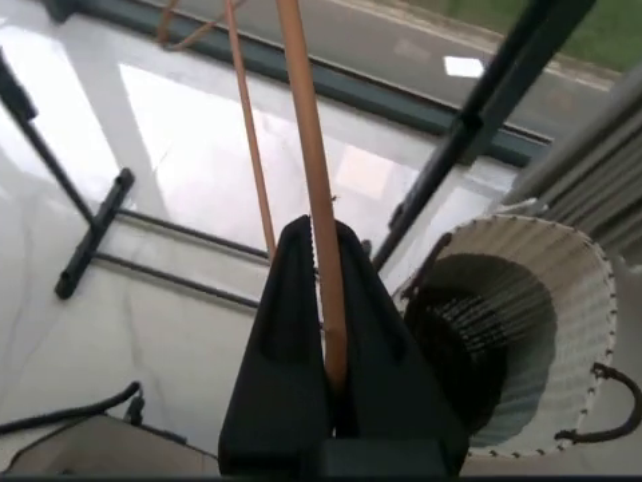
Q: Nearer to camera: the point at 59,388, or the point at 185,186?
A: The point at 59,388.
Q: From where the camera sits, does the point at 147,277 lie nearer than the point at 277,154? True or false?
A: True.
Q: Please tell me the depth of the point at 203,158 as seen from the camera. Measure in cm. Round it. Write numbers in words.
A: One hundred twenty-nine centimetres.
Q: How far is the point at 60,20 from me, looking through this camera? Measure in cm. Round it. Write numbers in words.
A: One hundred forty-two centimetres.
Q: Tell me if the point at 258,28 is beyond 70 centimetres from the camera. True or false?
A: True.
Q: Can you estimate how far the point at 60,20 is from the point at 277,154? Measure in cm. Round it. Write numbers in words.
A: Ninety-three centimetres.
